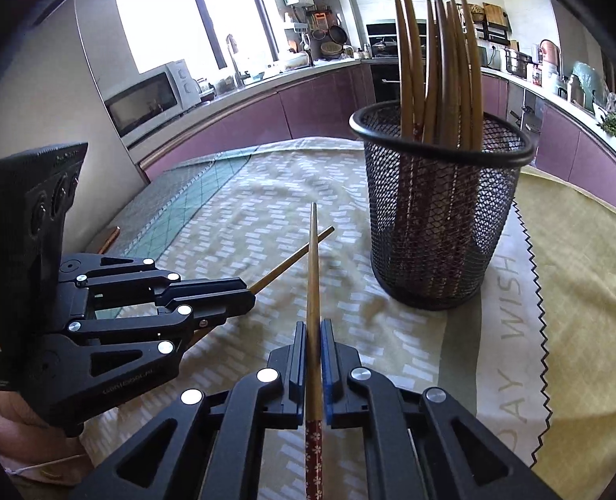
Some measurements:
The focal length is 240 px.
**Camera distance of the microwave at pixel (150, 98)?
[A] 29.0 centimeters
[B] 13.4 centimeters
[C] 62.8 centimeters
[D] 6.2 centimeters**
[C] 62.8 centimeters

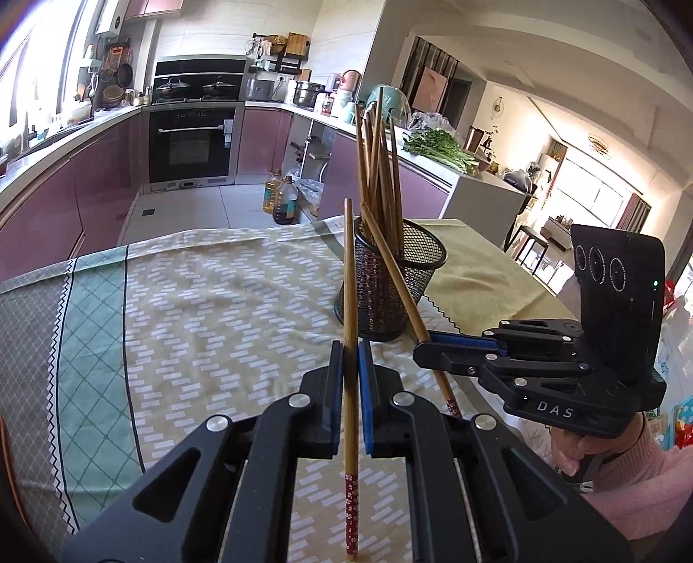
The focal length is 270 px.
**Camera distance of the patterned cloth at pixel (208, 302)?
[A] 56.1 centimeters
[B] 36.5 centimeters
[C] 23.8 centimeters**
[C] 23.8 centimeters

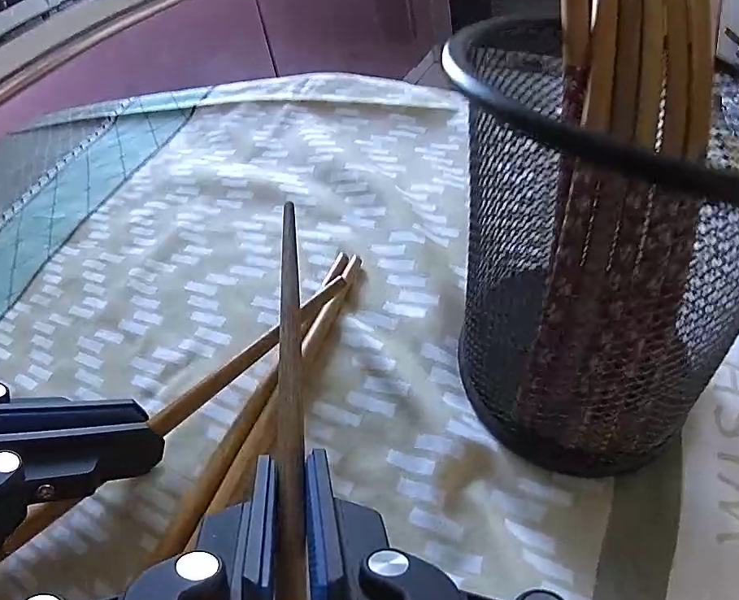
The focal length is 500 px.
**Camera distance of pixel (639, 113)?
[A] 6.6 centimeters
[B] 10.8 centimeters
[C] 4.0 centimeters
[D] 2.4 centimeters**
[B] 10.8 centimeters

